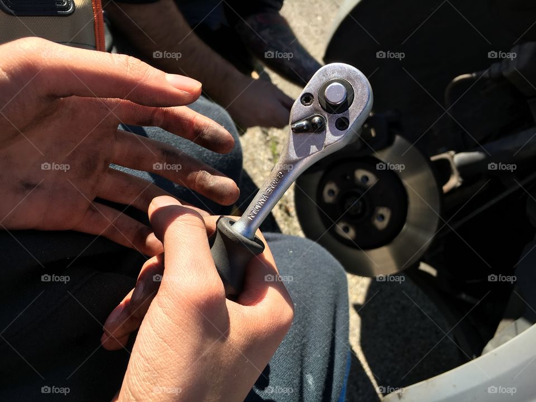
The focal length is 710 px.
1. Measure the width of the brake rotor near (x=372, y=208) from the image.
Around 25.5 centimetres
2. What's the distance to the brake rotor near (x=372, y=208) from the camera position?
Around 125.5 centimetres
